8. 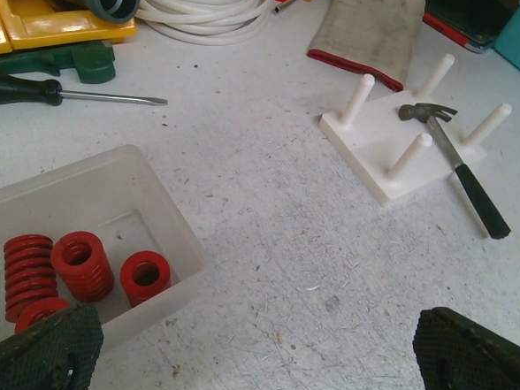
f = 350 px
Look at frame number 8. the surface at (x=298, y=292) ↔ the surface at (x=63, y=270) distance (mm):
167
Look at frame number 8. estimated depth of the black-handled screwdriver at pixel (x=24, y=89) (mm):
315
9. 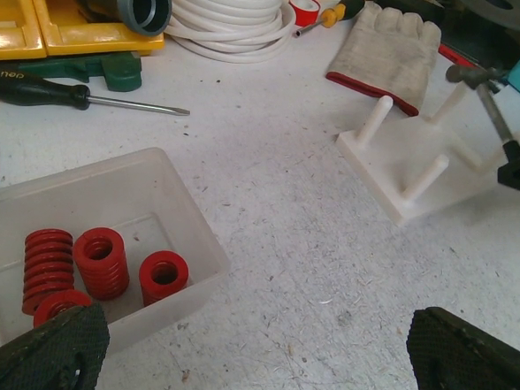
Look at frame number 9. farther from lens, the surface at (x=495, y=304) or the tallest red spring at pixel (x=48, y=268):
surface at (x=495, y=304)
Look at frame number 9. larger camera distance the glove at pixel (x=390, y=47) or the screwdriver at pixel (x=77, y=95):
glove
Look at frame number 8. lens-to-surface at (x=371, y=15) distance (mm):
510
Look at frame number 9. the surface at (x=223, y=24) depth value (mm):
418
